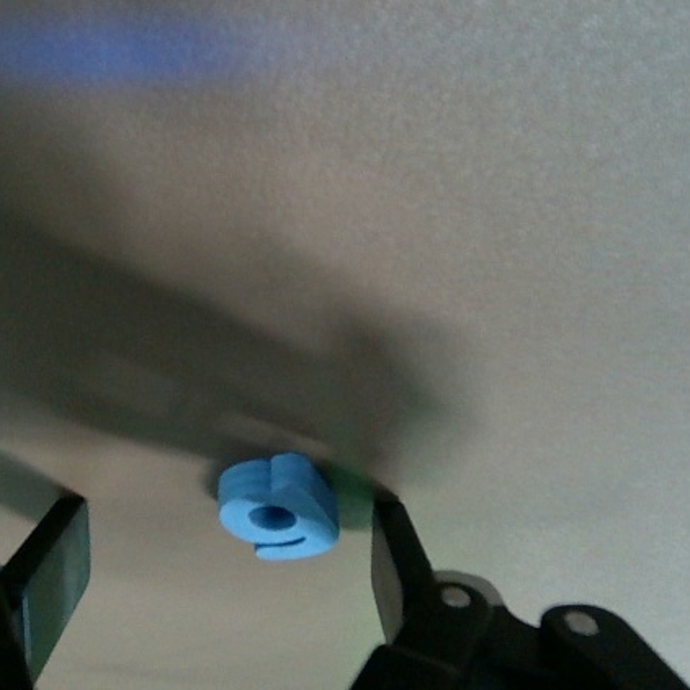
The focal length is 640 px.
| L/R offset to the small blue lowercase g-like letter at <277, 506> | right 0.012 m |
